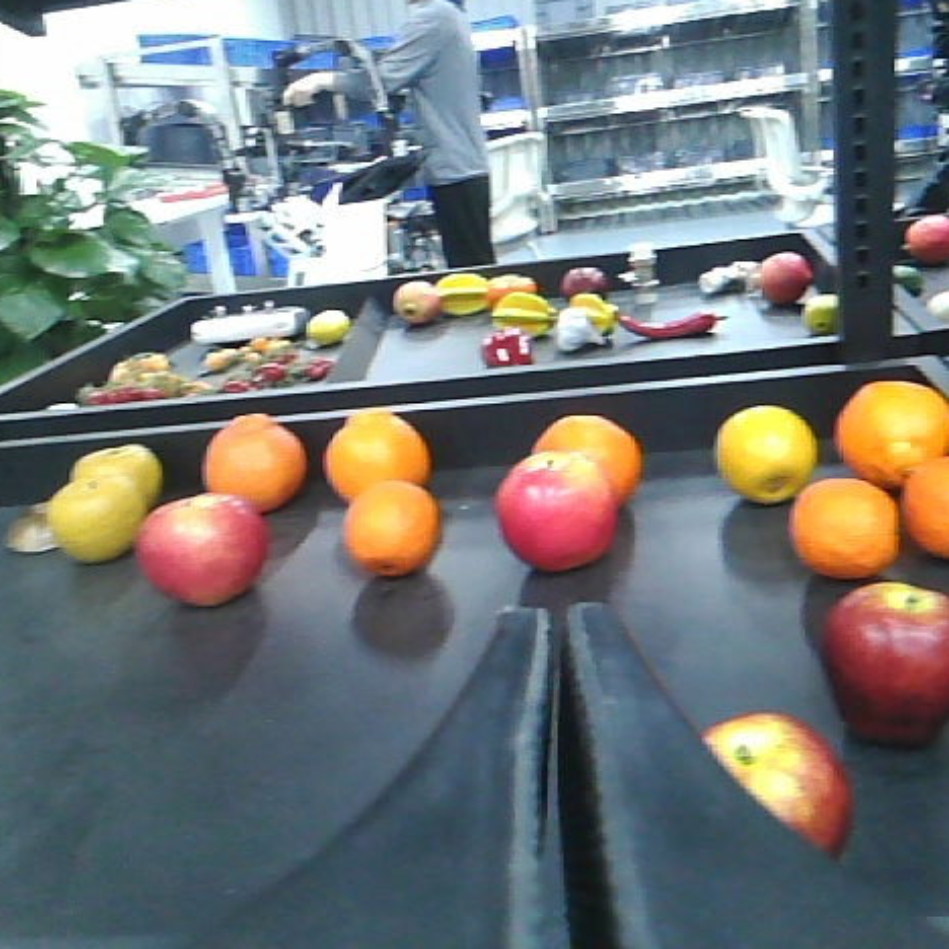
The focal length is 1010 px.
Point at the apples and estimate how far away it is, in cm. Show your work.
Position in the image: (899, 662)
Edge pixels: (899, 585), (899, 745)
Apparent span = 745 − 585 = 160 px
Physical span ≈ 8.4 cm
Depth = focal length × physical span ÷ apparent span = 1010 × 8.4 ÷ 160 = 53.0 cm
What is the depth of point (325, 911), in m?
0.062
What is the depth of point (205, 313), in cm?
188.3
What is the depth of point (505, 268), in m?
1.810
